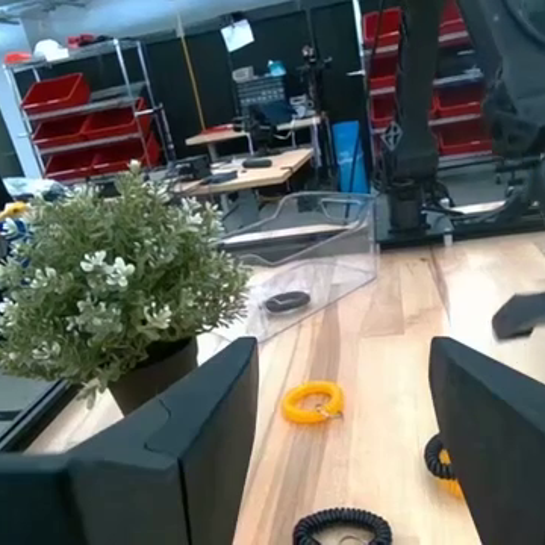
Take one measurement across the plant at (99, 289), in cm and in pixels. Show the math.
Actual size: about 12.9 cm
Opposite edges: (54, 202), (138, 363)
Size in the image = sqrt((138 - 54)^2 + (363 - 202)^2) = 182 px
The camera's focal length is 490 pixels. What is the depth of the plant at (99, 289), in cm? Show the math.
Distance = focal length * actual size / size in the image = 490 * 12.9 / 182 = 34.7 cm
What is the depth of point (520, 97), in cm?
40.1
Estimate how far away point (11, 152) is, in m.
4.850
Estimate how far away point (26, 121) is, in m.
4.773
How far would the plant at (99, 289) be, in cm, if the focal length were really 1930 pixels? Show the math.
Distance = focal length * actual size / size in the image = 1930 * 12.9 / 182 = 136.8 cm
